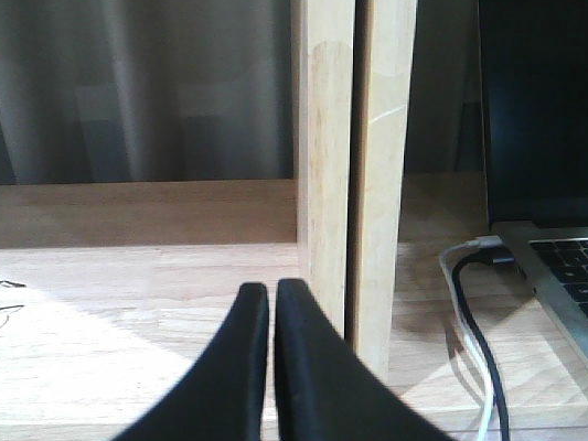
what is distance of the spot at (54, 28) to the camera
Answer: 54.8 cm from the camera.
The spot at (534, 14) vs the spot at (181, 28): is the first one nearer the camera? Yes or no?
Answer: yes
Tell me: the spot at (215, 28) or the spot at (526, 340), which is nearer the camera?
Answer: Looks like the spot at (526, 340).
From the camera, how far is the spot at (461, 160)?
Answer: Estimated at 62.7 cm.
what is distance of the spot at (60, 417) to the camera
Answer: 30.2 cm or so.
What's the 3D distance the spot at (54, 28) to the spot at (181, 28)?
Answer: That's roughly 13.1 cm.
